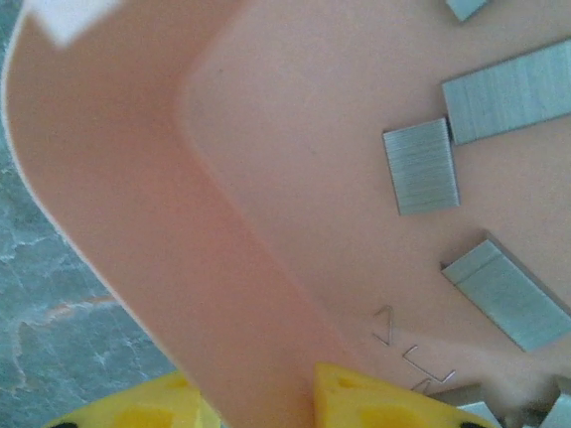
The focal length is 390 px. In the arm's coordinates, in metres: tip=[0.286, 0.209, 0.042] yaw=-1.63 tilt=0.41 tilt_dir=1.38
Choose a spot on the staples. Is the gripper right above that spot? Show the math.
Staples: at (420, 166)
Going straight down, the gripper lands at: (301, 325)
Error right in the picture ≈ 0.026 m
Error up in the picture ≈ 0.051 m
Picture right, in the arm's axes = (cos(yaw), sin(yaw)) = (cos(-1.63), sin(-1.63)) = (-0.059, -0.998)
Picture up, in the arm's axes = (-sin(yaw), cos(yaw)) = (0.998, -0.059)
Move = error right × picture right + error up × picture up = 0.026 × (-0.059, -0.998) + 0.051 × (0.998, -0.059) = (0.049, -0.029) m
Goal = tip + move = (0.286, 0.209) + (0.049, -0.029) = (0.335, 0.180) m
Distance to move = √(0.049² + (-0.029)²) = 0.057 m
Lined up (within 0.02 m)? 0.057 ≥ 0.02, so no
